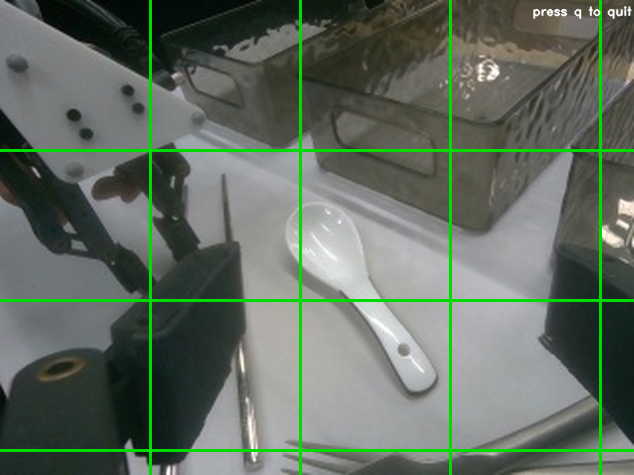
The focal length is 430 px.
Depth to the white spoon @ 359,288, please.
9.6 in.
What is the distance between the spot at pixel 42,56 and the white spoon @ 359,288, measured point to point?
6.8 in.
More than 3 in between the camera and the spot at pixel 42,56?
Yes.
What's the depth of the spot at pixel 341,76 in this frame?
12.9 in.
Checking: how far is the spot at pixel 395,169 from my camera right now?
10.9 in.
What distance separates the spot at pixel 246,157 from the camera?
15.0 in.
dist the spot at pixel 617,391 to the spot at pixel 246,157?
13.5 in.
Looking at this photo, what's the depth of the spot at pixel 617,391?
2.8 in.
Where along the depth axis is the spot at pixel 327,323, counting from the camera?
9.2 in.
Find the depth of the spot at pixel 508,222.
10.3 in.
